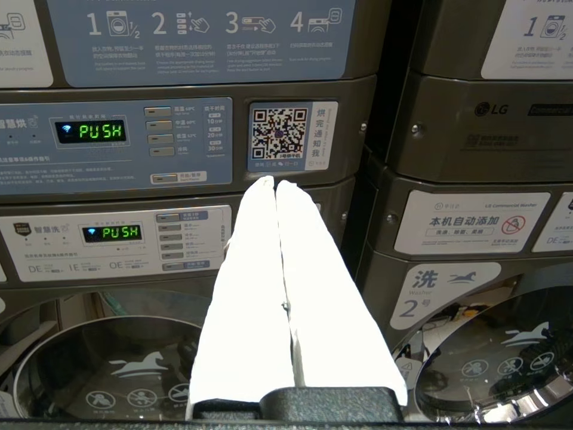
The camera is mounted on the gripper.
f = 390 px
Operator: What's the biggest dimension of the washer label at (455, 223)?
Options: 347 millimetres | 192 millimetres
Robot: 192 millimetres
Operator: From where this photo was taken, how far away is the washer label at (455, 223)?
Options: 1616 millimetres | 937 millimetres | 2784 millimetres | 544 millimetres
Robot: 544 millimetres
